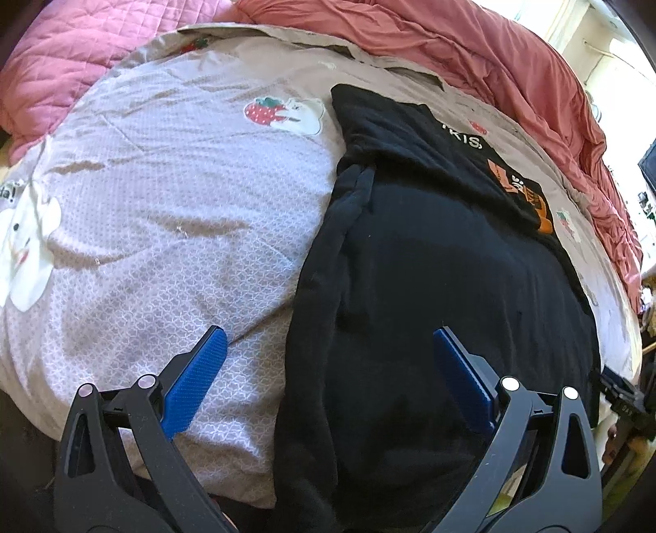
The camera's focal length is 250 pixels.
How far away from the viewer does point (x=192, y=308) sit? 11.0 centimeters.
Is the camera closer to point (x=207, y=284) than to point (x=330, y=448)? Nope.
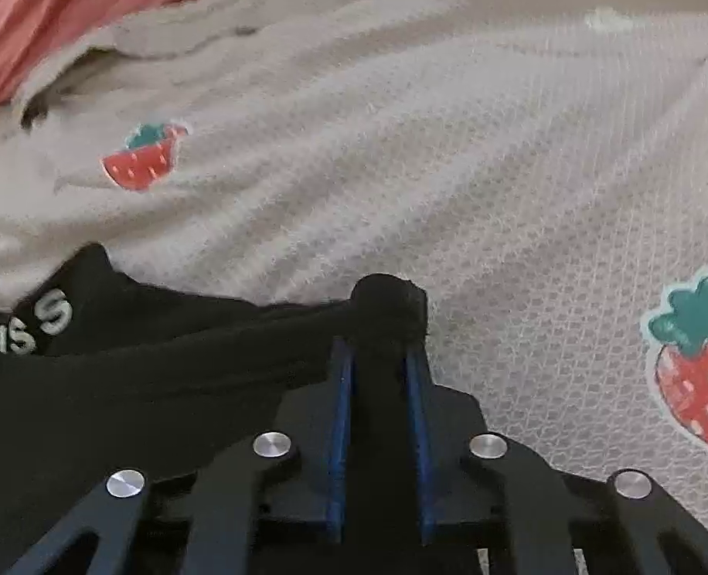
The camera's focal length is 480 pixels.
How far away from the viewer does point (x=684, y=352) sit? 12.0 centimeters.
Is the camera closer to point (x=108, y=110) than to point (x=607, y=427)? Nope.
